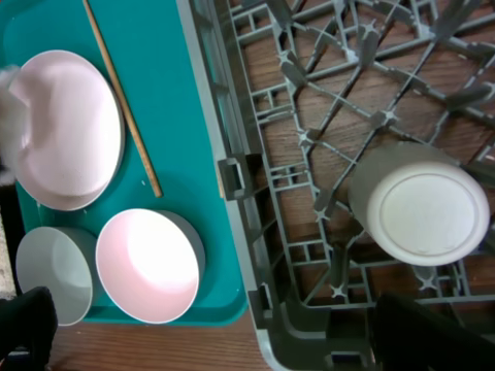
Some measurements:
> Which direction, right or left, would you tug the white cup at (418, 201) to get it nearer the middle of the image?
left
> To slide the white cup at (418, 201) to the horizontal centre of the photo, which way should it move, right or left?
left
